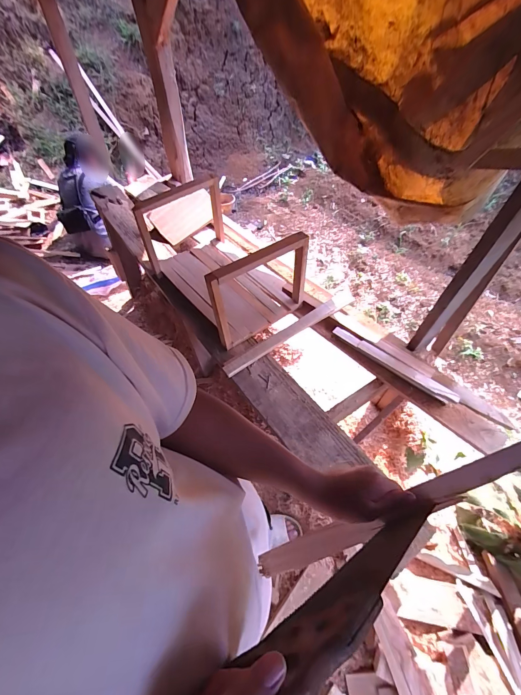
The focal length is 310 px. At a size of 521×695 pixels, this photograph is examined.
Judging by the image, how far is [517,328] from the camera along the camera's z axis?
229.8 cm

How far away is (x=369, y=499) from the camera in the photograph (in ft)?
1.402

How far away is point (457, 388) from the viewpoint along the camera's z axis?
918 millimetres

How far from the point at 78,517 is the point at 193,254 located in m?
1.257

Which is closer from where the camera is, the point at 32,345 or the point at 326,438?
the point at 32,345

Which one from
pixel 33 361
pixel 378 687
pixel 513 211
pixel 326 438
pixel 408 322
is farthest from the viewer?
pixel 408 322

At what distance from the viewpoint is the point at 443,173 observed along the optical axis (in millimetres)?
715

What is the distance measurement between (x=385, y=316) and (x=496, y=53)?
212.1 cm

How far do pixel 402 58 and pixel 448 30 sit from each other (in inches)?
7.75

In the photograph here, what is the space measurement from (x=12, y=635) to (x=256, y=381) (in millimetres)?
828

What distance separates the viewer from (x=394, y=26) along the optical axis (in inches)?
30.37

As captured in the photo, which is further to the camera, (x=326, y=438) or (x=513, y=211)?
(x=326, y=438)

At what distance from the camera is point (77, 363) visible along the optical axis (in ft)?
0.703

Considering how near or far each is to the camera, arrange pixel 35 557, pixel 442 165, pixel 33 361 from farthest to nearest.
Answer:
pixel 442 165 → pixel 33 361 → pixel 35 557

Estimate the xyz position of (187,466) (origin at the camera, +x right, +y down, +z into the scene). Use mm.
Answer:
(-90, 148, 386)

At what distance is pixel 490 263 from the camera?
0.728 meters

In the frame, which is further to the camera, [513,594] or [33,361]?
[513,594]

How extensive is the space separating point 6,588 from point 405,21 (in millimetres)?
1192

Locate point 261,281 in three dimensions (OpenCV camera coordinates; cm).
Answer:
(0.4, -25.7, 121.1)

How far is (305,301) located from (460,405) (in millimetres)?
576

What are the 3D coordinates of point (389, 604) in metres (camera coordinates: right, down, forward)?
(0.416, 0.828, 1.002)

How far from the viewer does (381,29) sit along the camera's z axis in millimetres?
800

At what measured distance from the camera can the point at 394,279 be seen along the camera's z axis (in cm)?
261.5
